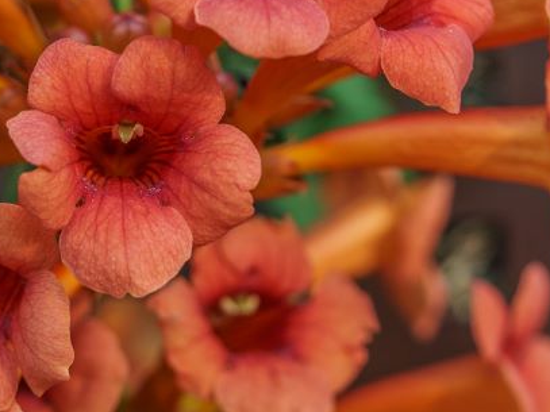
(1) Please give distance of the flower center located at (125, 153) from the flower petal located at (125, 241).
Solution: about 2.8 centimetres
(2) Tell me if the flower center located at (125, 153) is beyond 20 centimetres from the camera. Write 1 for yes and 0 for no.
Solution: 1
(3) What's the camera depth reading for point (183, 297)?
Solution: about 41.8 centimetres
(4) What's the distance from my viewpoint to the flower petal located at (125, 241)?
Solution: about 35.0 centimetres
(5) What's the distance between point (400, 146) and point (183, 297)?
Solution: about 5.6 centimetres
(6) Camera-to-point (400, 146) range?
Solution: about 41.9 centimetres
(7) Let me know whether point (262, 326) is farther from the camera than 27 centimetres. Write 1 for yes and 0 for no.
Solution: 1
